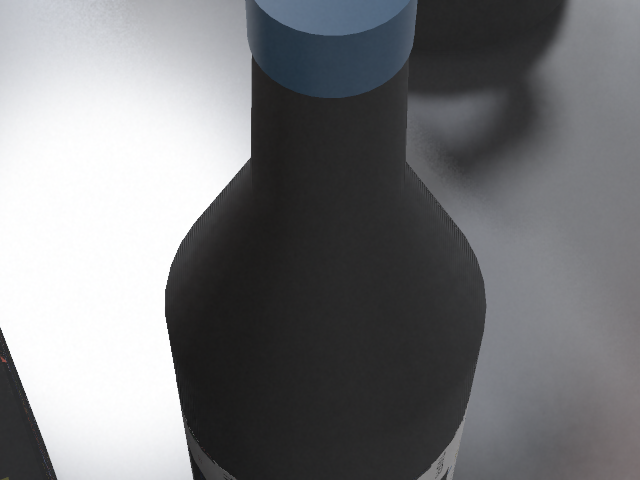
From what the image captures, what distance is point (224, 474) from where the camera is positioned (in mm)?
366

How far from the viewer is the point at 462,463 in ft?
1.724

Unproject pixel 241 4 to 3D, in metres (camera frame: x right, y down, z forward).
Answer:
(-0.034, -0.102, 0.636)

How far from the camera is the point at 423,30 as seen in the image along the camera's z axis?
23.95 inches

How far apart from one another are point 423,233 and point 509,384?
24.1 cm

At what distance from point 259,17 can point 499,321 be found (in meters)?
0.325

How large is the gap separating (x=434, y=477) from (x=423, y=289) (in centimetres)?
7.9

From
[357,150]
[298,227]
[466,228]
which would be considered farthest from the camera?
[466,228]

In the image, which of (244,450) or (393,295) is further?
(244,450)

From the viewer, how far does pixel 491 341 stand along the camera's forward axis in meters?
0.551

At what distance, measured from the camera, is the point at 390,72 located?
257mm

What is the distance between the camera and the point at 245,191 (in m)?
0.305

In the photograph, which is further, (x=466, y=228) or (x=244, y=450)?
(x=466, y=228)

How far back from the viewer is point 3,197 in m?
0.583

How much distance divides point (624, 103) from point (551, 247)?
78 mm

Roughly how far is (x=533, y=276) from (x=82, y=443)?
0.181m

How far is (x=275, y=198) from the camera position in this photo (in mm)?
290

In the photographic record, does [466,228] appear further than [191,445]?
Yes

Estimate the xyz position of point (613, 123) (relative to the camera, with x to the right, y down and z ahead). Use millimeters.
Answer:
(120, -48, 604)

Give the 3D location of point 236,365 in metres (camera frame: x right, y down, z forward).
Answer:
(-0.018, 0.027, 0.323)

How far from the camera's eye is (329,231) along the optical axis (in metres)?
0.292

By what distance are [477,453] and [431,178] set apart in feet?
0.390

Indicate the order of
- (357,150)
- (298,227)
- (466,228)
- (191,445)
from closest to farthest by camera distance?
(357,150) → (298,227) → (191,445) → (466,228)
